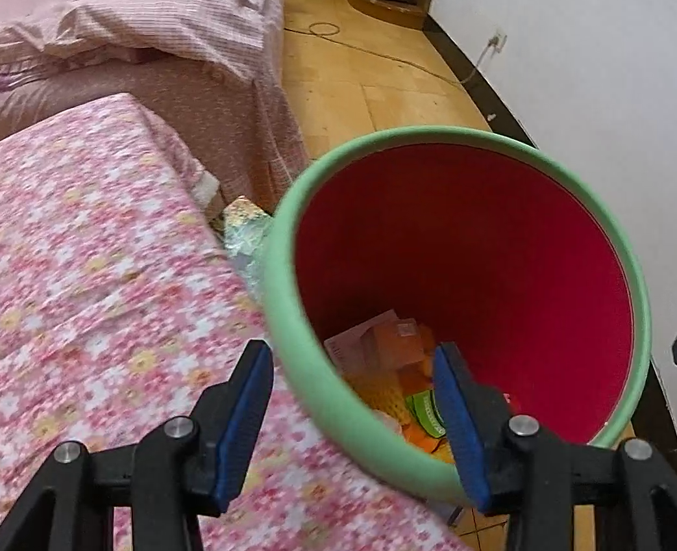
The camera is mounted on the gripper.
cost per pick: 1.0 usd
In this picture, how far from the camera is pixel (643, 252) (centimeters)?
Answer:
~76.3 cm.
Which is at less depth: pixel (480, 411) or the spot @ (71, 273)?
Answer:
Pixel (480, 411).
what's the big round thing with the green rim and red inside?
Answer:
it's a trash bin with some rubbish in it.
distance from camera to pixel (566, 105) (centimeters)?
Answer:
~98.2 cm.
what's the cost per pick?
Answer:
the cost per pick is 1.0 usd.
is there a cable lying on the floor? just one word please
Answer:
yes
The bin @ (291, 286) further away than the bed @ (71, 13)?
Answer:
Nope.
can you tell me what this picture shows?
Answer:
a two-fingered black and blue gripper is over an open bin with some trash inside, next to pink flowered fabric in a room with a tan tiled floor.
